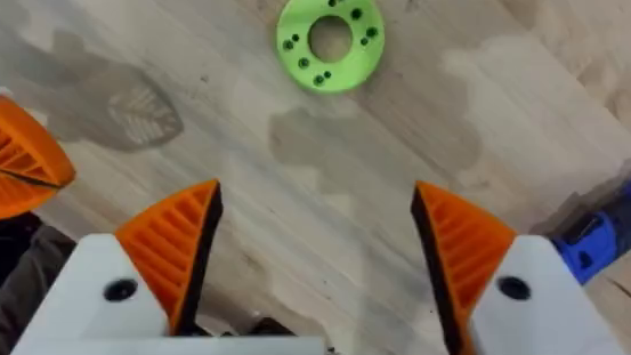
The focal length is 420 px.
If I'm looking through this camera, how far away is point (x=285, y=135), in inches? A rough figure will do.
About 16 in
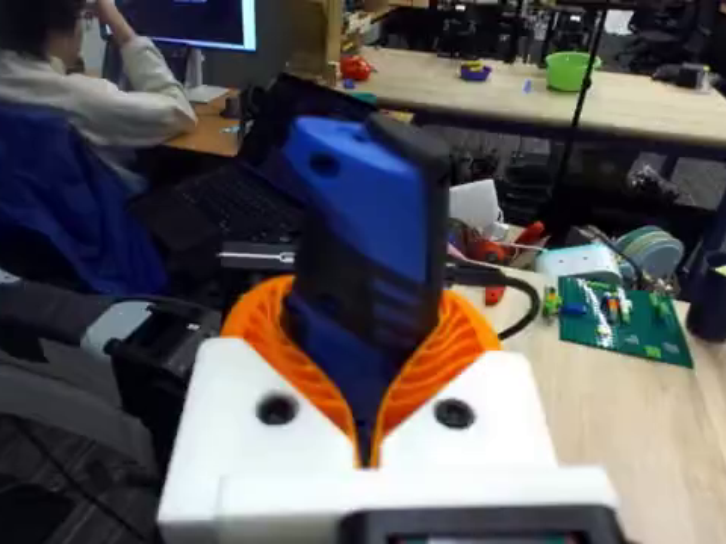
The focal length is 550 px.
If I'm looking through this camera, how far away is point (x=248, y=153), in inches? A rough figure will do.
About 44 in
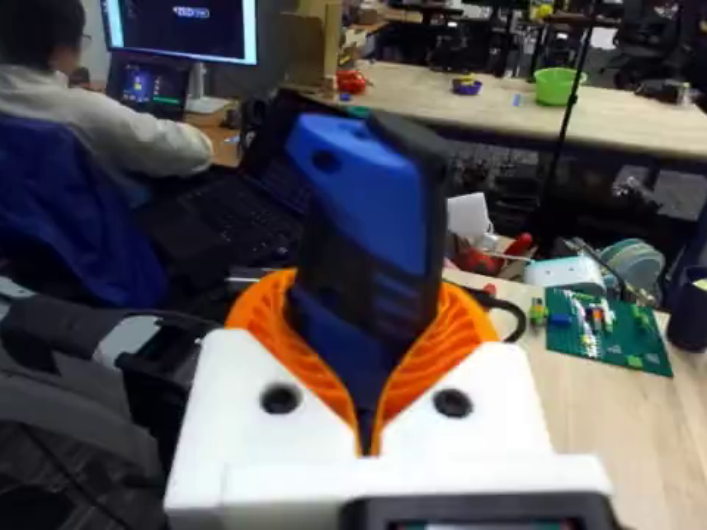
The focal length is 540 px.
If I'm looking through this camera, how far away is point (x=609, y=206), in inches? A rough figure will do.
About 94 in
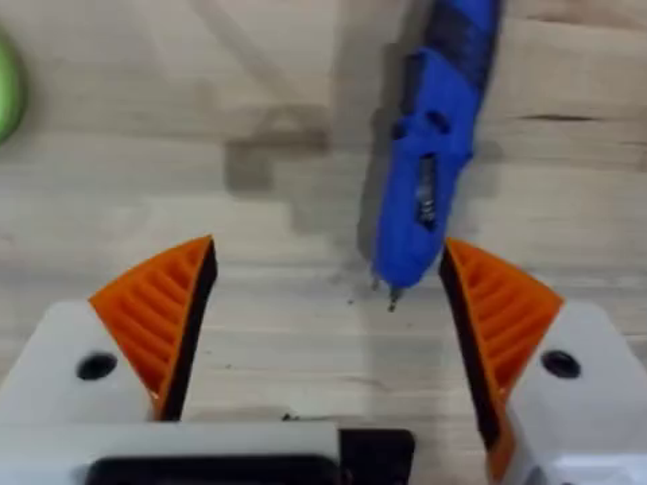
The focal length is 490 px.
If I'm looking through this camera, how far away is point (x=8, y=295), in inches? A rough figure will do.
About 14 in
